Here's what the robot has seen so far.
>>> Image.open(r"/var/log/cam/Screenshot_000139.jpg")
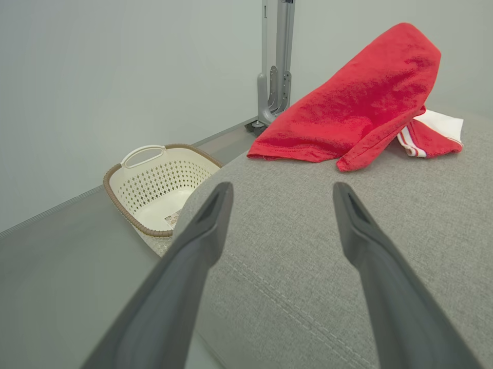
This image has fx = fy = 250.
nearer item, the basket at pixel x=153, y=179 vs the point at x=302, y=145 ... the point at x=302, y=145
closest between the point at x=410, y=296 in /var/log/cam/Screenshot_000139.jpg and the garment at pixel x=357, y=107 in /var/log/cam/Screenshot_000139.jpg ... the point at x=410, y=296 in /var/log/cam/Screenshot_000139.jpg
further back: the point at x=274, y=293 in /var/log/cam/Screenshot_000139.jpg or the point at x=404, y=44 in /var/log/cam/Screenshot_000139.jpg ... the point at x=404, y=44 in /var/log/cam/Screenshot_000139.jpg
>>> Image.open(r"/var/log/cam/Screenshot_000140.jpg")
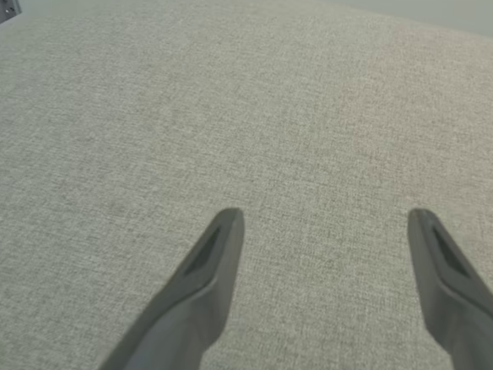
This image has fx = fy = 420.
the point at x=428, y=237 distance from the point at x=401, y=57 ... 0.260 metres
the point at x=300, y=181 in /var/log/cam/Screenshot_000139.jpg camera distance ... 0.276 metres
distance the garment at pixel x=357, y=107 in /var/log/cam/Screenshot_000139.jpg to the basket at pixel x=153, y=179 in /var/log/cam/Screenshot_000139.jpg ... 0.621 metres
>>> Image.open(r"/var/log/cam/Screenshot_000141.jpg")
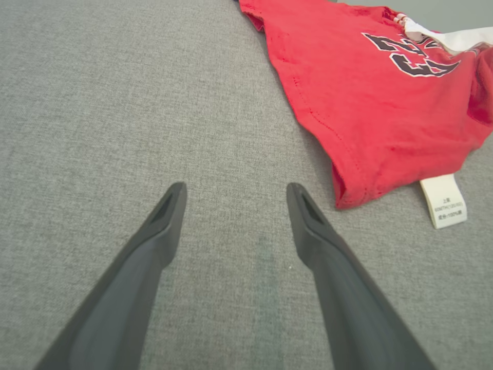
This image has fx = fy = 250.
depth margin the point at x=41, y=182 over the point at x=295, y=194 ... 0.021 metres
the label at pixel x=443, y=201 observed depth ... 0.163 metres
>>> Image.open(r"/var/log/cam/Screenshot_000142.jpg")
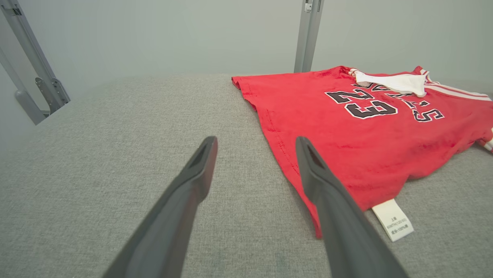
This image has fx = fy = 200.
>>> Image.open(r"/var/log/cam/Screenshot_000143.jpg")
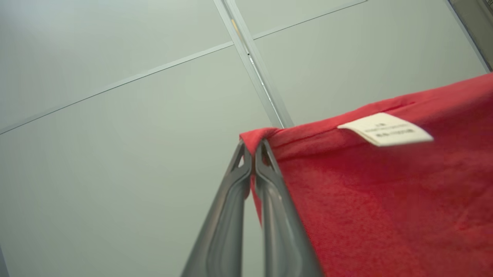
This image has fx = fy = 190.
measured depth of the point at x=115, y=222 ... 0.493 metres
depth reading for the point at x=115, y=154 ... 0.502 metres
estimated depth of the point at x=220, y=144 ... 0.527 metres
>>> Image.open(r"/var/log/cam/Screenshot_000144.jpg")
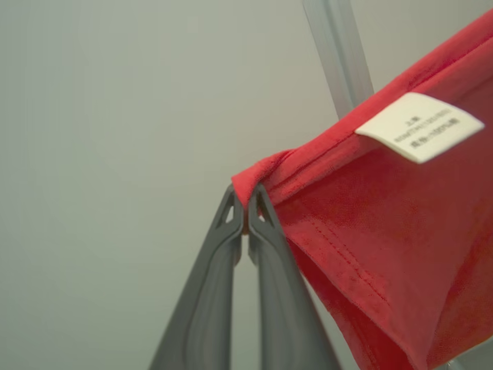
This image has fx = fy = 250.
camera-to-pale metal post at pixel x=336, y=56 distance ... 0.413 metres
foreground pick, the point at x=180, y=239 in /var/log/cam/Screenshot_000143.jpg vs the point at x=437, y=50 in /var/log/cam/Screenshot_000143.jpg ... the point at x=180, y=239 in /var/log/cam/Screenshot_000143.jpg
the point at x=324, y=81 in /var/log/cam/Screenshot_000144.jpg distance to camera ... 0.418 metres
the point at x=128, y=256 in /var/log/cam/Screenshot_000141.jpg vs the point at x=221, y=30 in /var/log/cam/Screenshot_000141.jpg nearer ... the point at x=128, y=256 in /var/log/cam/Screenshot_000141.jpg
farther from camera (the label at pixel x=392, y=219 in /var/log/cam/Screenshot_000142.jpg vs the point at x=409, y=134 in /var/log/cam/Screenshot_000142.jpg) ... the point at x=409, y=134 in /var/log/cam/Screenshot_000142.jpg
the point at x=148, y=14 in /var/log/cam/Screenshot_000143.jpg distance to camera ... 0.560 metres
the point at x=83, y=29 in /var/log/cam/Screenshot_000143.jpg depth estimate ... 0.538 metres
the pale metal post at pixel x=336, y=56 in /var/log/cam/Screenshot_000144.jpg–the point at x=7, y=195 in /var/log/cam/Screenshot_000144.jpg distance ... 0.585 metres
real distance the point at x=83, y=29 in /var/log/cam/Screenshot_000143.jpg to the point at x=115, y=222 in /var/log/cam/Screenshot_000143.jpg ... 0.570 metres
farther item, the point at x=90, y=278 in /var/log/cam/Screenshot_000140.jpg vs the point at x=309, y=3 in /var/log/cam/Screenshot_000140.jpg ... the point at x=309, y=3 in /var/log/cam/Screenshot_000140.jpg
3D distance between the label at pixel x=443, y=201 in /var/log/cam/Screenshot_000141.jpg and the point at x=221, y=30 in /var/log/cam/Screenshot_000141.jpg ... 0.225 metres
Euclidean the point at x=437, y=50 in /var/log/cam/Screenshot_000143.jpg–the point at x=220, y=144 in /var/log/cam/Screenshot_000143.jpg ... 0.803 metres
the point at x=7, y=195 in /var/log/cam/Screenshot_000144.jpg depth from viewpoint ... 0.378 metres
